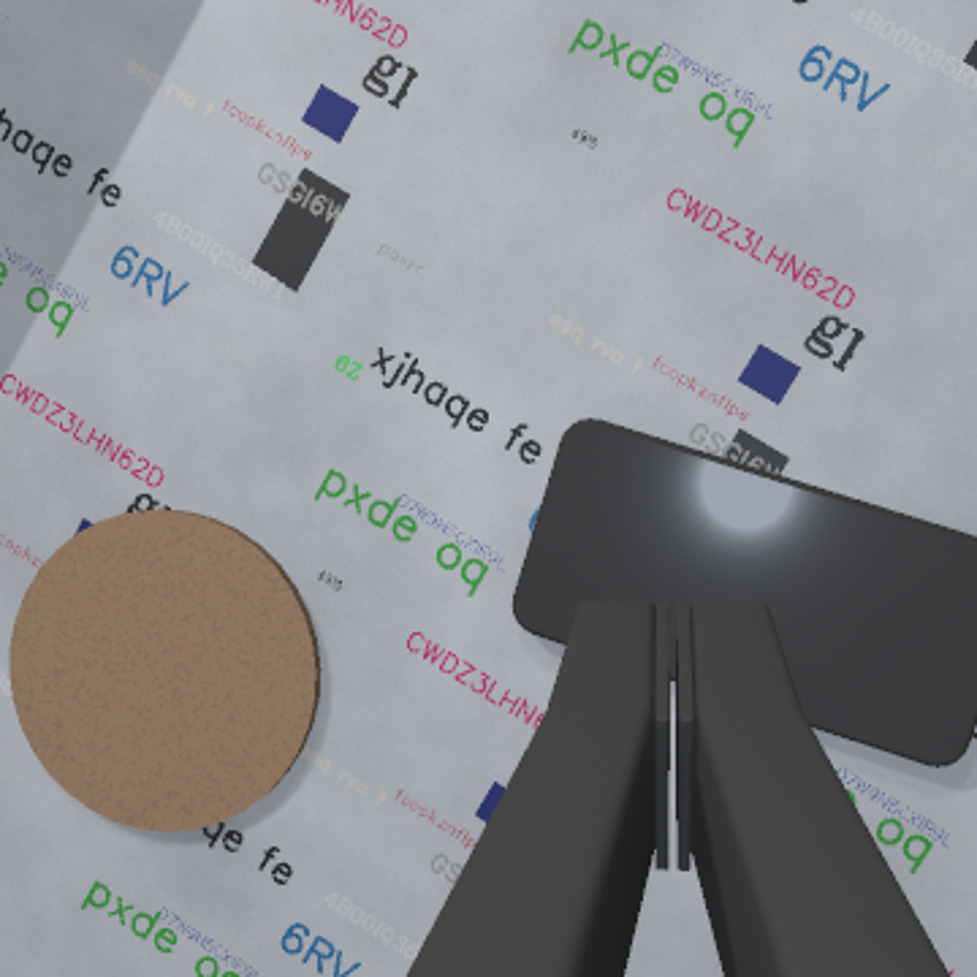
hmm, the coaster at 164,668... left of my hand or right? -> left
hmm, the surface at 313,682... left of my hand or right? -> left
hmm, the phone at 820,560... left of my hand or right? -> right
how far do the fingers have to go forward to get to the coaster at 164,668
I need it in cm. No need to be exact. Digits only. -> 16
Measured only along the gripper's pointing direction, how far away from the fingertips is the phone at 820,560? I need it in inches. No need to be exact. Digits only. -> 6
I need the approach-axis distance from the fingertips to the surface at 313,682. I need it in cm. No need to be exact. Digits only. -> 15
